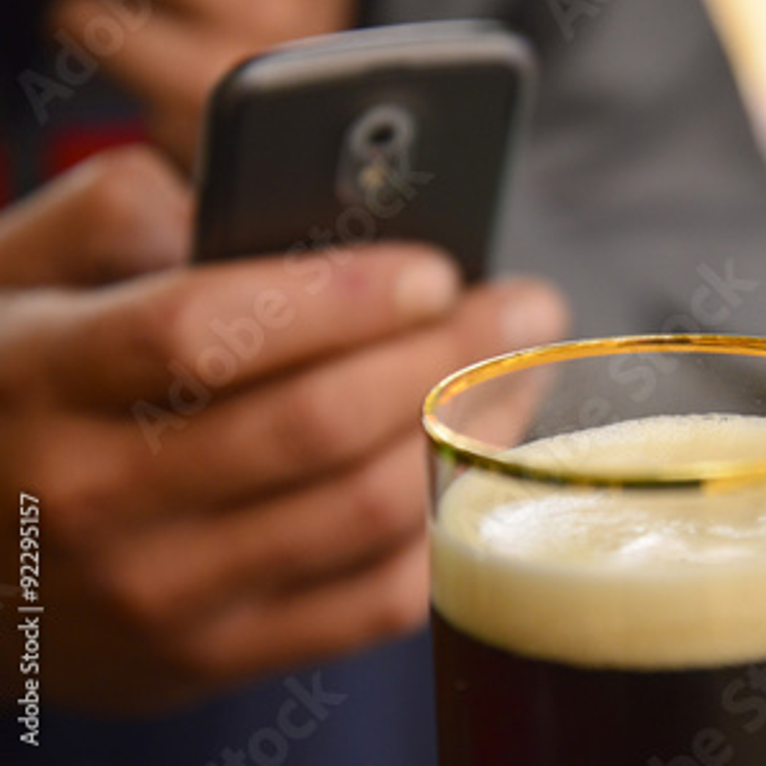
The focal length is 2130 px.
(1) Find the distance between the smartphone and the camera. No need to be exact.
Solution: Somewhere near 0.44 m.
